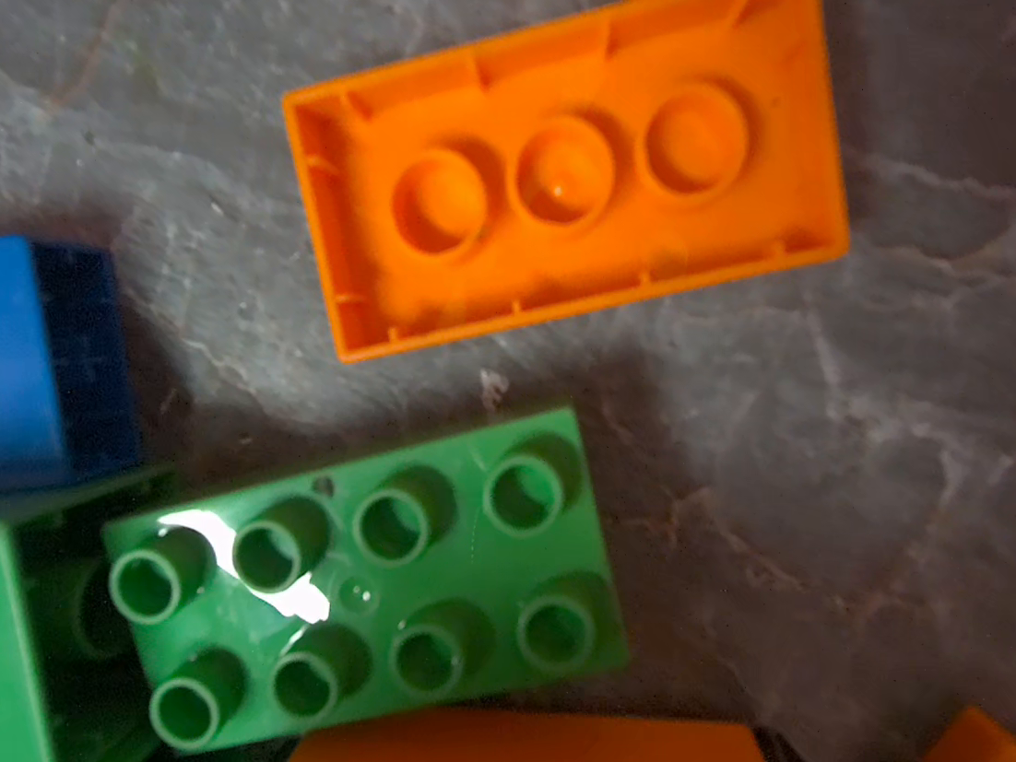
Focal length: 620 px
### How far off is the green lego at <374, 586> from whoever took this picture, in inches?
~3.1 in.

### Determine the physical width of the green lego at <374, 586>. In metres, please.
~0.030 m.

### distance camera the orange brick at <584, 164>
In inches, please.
~3.1 in.

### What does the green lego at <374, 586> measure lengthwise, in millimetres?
~62 mm.

